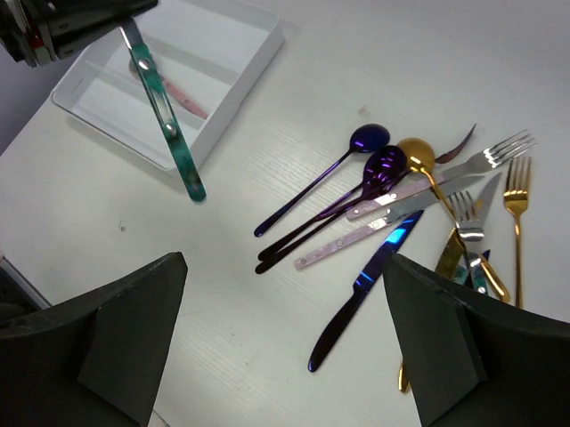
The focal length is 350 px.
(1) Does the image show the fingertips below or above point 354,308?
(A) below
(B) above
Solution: B
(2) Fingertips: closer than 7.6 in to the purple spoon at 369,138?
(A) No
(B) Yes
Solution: A
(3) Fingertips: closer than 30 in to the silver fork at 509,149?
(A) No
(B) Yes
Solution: B
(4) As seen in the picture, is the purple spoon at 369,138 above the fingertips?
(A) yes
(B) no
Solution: A
